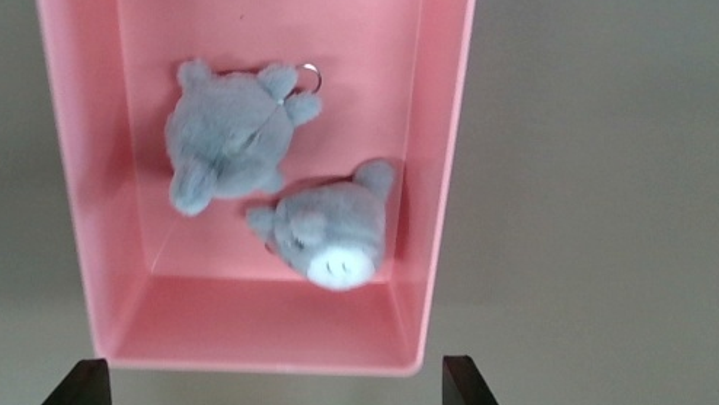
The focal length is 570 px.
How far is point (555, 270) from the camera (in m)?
0.50
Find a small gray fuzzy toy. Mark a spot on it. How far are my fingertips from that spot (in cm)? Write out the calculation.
Where the fingertips would meet: pixel (276, 366), depth ~ 16.4 cm
Small gray fuzzy toy: pixel (325, 230), depth ~ 40.1 cm
Ahead = object depth - fingertip depth = 40.1 - 16.4 = 23.7 cm
Right of the fingertips ~ 1.9 cm
Down from the fingertips ~ -1.0 cm
Straight-line distance = sqrt(ahead**2 + right**2 + down**2) = sqrt(23.7**2 + 1.9**2 + (-1.0)**2) = 23.8 cm
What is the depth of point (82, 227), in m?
0.37
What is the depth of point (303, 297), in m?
0.49
